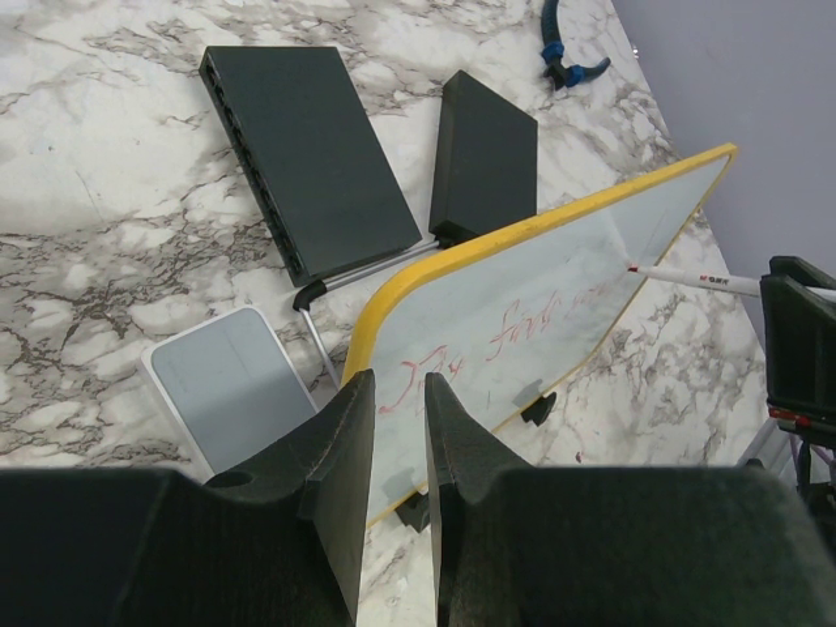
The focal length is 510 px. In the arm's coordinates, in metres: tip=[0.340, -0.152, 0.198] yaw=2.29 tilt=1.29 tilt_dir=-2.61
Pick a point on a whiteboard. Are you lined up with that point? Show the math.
Whiteboard: at (503, 314)
Where the gripper would land if it went straight down: (233, 447)
Error right in the image ≈ 0.065 m
Error up in the image ≈ 0.044 m
Image right, in the arm's axes = (cos(yaw), sin(yaw)) = (cos(2.29), sin(2.29)) = (-0.659, 0.752)
Image up, in the arm's axes = (-sin(yaw), cos(yaw)) = (-0.752, -0.659)
Move = error right × image right + error up × image up = 0.065 × (-0.659, 0.752) + 0.044 × (-0.752, -0.659) = (-0.076, 0.020) m
New position = tip + move = (0.340, -0.152) + (-0.076, 0.020) = (0.264, -0.132) m
Distance to move = √((-0.076)² + 0.020²) = 0.079 m
Lined up (within 0.02 m)? 0.079 ≥ 0.02, so no
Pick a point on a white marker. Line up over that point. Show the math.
White marker: at (741, 286)
Where the gripper would land if it went straight down: (233, 447)
Error right in the image ≈ 0.205 m
Error up in the image ≈ 0.077 m
Image right, in the arm's axes = (cos(yaw), sin(yaw)) = (cos(2.29), sin(2.29)) = (-0.659, 0.752)
Image up, in the arm's axes = (-sin(yaw), cos(yaw)) = (-0.752, -0.659)
Move = error right × image right + error up × image up = 0.205 × (-0.659, 0.752) + 0.077 × (-0.752, -0.659) = (-0.193, 0.103) m
New position = tip + move = (0.340, -0.152) + (-0.193, 0.103) = (0.147, -0.049) m
Distance to move = √((-0.193)² + 0.103²) = 0.219 m
Lined up before moving (within 0.02 m)? 0.219 ≥ 0.02, so no
